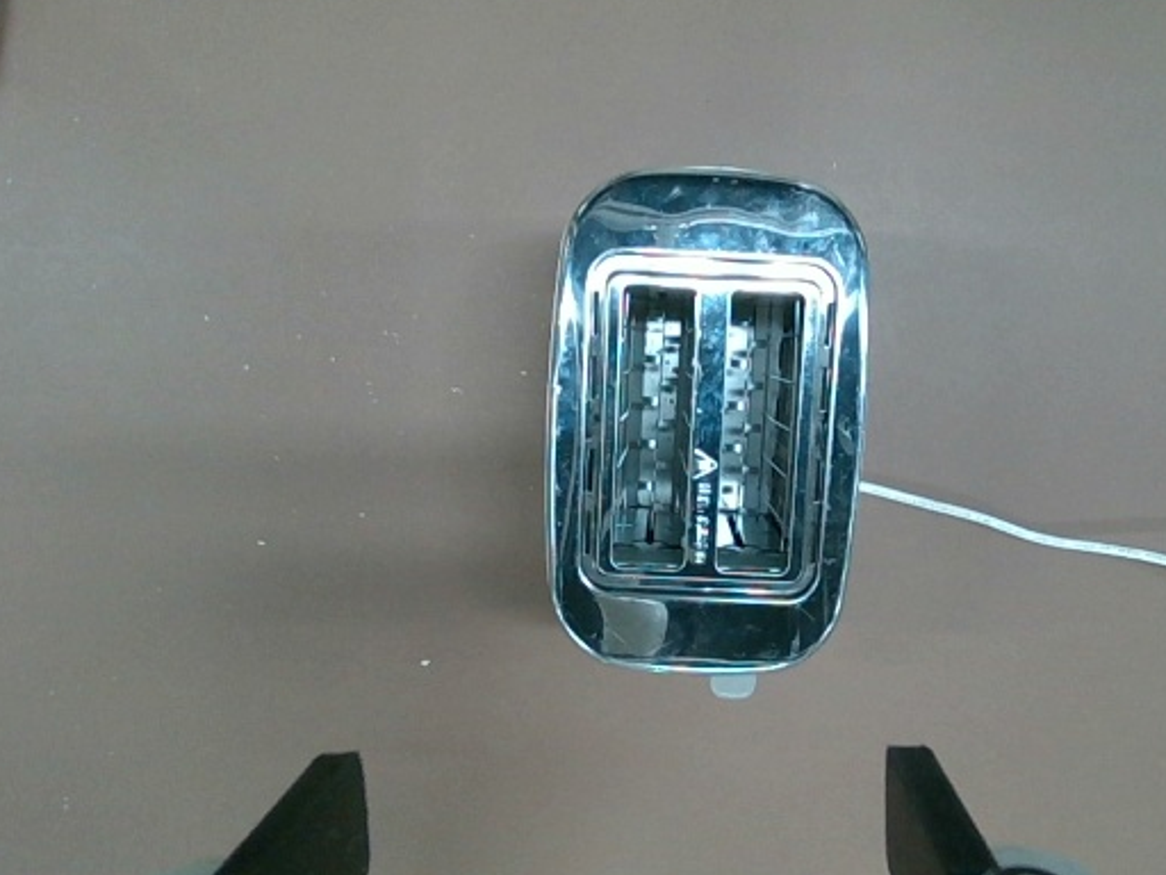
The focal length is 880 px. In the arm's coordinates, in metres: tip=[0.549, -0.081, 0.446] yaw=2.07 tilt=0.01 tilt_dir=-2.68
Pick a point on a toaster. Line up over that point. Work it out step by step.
Toaster: pixel (704, 452)
Where the gripper would land: (657, 499)
Offset right in the picture ≈ 0.024 m
Offset up in the picture ≈ 0.028 m
Picture right, in the arm's axes = (cos(yaw), sin(yaw)) = (cos(2.07), sin(2.07)) = (-0.479, 0.878)
Picture up, in the arm's axes = (-sin(yaw), cos(yaw)) = (-0.878, -0.479)
Move = offset right * picture right + offset up * picture up = 0.024 * (-0.479, 0.878) + 0.028 * (-0.878, -0.479) = (-0.036, 0.008) m
New position = tip + move = (0.549, -0.081) + (-0.036, 0.008) = (0.513, -0.073) m
Distance to move = sqrt((-0.036)^2 + 0.008^2) = 0.037 m
Lined up before the move (within 0.02 m)? 0.037 >= 0.02, so no
